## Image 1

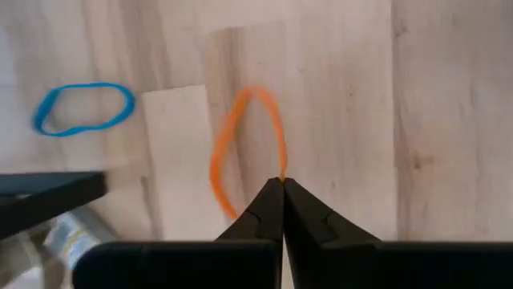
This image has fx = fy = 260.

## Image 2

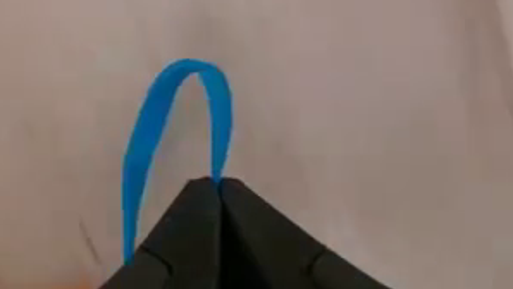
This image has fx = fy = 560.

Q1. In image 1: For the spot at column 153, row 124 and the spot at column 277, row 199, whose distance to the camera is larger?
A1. The spot at column 153, row 124.

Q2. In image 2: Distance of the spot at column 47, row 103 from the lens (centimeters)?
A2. 12.8 centimetres.

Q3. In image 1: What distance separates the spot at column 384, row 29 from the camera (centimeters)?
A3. 11.7 centimetres.

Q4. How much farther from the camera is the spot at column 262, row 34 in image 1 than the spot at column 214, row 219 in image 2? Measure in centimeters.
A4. 4.5 centimetres.

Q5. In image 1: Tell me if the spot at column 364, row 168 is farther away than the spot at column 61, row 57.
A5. Nope.

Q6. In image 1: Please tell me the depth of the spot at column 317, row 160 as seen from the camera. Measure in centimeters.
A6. 13.6 centimetres.

